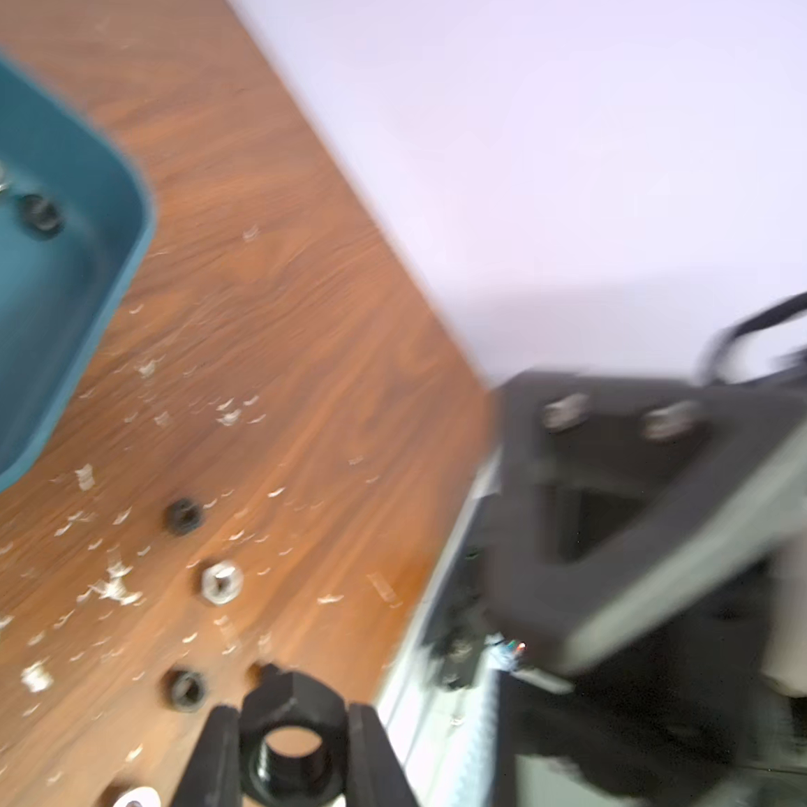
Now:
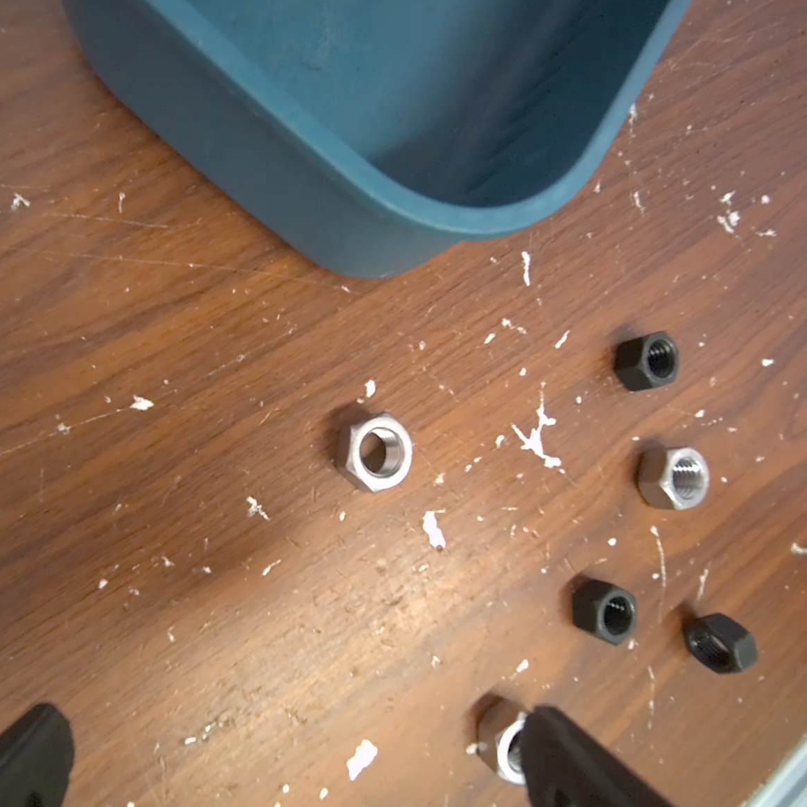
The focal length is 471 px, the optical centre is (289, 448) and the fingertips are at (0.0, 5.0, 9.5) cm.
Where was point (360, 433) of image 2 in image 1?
out of view
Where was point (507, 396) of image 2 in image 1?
[83, 566]
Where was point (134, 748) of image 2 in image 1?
out of view
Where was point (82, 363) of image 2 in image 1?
out of view
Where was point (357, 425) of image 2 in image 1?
out of view
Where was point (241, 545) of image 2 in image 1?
out of view
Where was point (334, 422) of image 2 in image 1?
out of view
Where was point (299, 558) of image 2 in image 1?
out of view
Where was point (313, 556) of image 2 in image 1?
out of view
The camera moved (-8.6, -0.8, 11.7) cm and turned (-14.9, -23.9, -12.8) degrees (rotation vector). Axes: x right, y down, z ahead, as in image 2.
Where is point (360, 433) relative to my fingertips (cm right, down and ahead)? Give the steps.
Same point in image 1: out of view, so can't triangulate
Depth ~ 16.0 cm
Right of the camera = (x - centre x) * depth / focal length = (360 - 289) * 16.0 / 471 = 2.4 cm
Down from the camera = (y - centre y) * depth / focal length = (433 - 448) * 16.0 / 471 = -0.5 cm
Offset = (right, down, depth) - fingertips = (2.4, -0.5, 16.0) - (0.0, 5.0, 9.5) = (2.4, -5.5, 6.5) cm
Would closing now pinch that exact spot? no
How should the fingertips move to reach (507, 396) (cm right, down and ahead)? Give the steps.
Same point in image 1: (83, 566)
Lens distortion: small
Corrected for the turn = (83, 566) rotated by (14.9, 23.9, 12.8) degrees = (287, 413)
Disparity in x = 287 - 507 = -220 px
Pixels from centre = 287 - 289 = -2 px
Depth = (focal length * move right - pixels from centre * move ahead) / disparity = (471 * (-8.6) - (-2) * 11.7) / (-220) = (-4050.6 - (-23.4)) / (-220) = -4027.2 / (-220) = 18.3 cm
Right of the camera = (x - centre x) * depth / focal length = (507 - 289) * 18.3 / 471 = 8.5 cm
Down from the camera = (y - centre y) * depth / focal length = (396 - 448) * 18.3 / 471 = -2.0 cm
Offset = (right, down, depth) - fingertips = (8.5, -2.0, 18.3) - (0.0, 5.0, 9.5) = (8.5, -7.0, 8.8) cm
Would closing now pinch that exact spot? no
